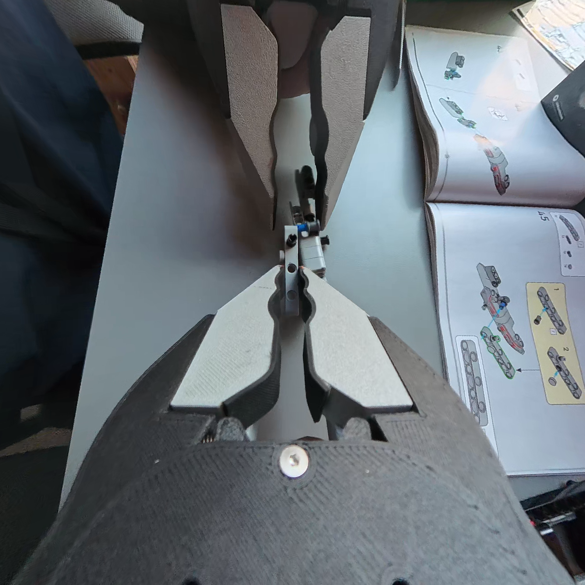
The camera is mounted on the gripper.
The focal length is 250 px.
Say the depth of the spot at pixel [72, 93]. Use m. It's 0.192 m away.
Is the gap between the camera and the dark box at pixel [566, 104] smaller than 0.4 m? yes
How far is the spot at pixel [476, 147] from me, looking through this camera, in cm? 18.8 cm.
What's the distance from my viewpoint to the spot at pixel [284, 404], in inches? 6.3 in.
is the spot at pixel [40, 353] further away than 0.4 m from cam no
